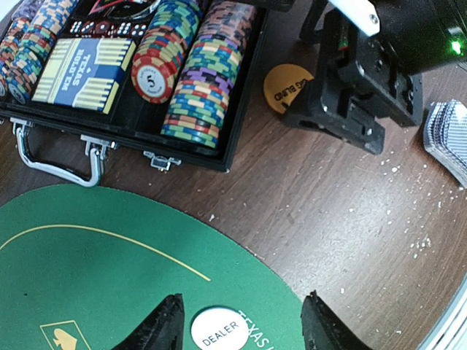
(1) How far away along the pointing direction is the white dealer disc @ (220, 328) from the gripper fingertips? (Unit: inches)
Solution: Around 1.9 inches forward.
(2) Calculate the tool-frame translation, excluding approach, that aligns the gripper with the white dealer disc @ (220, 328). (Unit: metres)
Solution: You'd move 0.019 metres left and 0.099 metres down.
